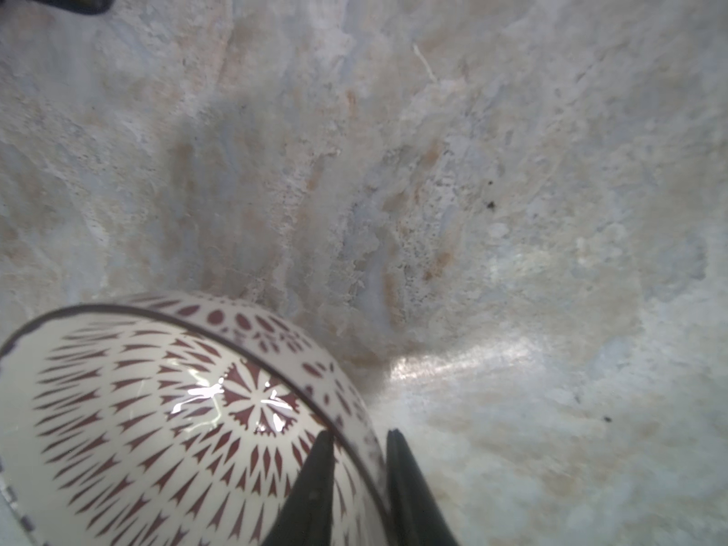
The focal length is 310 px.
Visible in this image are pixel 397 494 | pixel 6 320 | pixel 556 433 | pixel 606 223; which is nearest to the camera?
pixel 397 494

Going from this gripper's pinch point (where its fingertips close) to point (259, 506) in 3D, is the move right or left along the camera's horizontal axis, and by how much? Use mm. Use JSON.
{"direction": "left", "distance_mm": 39}

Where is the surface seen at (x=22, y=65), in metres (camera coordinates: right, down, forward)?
(-0.127, -0.073, 0.112)

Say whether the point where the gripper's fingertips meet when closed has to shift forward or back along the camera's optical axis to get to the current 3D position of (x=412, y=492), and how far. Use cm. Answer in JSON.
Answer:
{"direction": "back", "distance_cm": 2.6}

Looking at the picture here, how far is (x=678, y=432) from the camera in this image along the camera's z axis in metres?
0.110

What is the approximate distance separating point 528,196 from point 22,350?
0.149 m

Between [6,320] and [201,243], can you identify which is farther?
[6,320]

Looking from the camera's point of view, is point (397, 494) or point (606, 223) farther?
point (606, 223)

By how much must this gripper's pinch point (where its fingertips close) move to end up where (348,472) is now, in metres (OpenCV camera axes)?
(-0.002, 0.007, 0.001)

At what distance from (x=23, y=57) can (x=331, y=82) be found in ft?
0.386

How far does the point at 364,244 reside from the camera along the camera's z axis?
4.33 inches

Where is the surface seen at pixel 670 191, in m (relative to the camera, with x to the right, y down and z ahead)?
(0.089, -0.022, 0.091)

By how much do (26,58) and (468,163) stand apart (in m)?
0.163

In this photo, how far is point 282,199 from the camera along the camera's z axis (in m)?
0.110

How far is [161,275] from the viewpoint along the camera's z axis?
12.8 centimetres

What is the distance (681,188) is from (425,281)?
0.253ft

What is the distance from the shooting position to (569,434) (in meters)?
0.117

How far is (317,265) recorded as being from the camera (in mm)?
115

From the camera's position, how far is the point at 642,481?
0.386 ft

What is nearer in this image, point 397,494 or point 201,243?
point 397,494

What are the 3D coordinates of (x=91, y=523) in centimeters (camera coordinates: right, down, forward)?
(-9.1, 7.9, 10.1)

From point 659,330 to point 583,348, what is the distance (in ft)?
0.073

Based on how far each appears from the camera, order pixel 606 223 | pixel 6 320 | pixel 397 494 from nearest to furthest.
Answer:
pixel 397 494 < pixel 606 223 < pixel 6 320

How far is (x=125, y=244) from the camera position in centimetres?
12.6

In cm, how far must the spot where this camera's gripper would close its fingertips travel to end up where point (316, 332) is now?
4.4

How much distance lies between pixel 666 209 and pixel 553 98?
0.046 meters

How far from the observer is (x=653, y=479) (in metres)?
0.117
